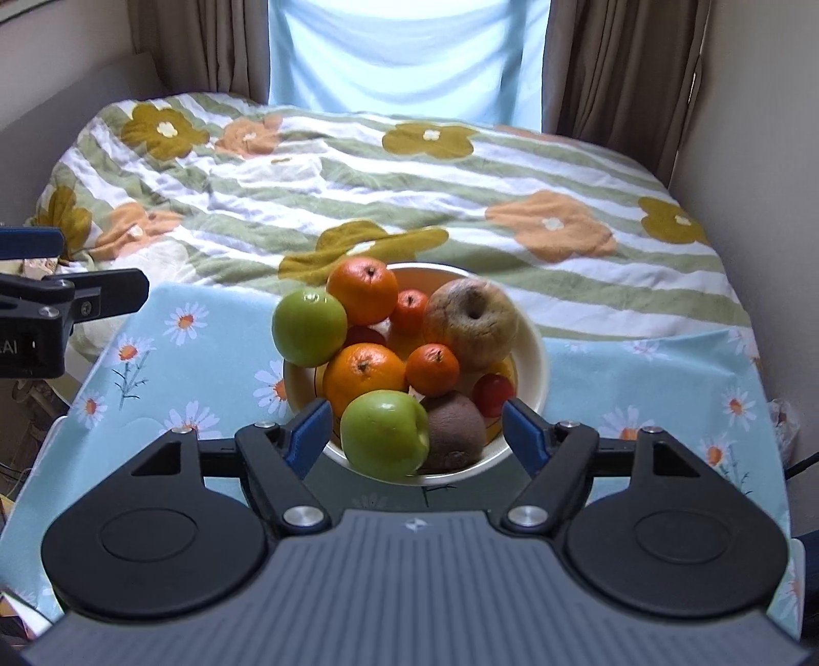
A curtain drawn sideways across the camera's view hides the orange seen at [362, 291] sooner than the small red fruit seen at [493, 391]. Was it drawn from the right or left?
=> Left
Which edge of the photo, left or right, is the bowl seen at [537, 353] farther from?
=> Left
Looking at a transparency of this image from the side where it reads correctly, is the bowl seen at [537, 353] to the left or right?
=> Right
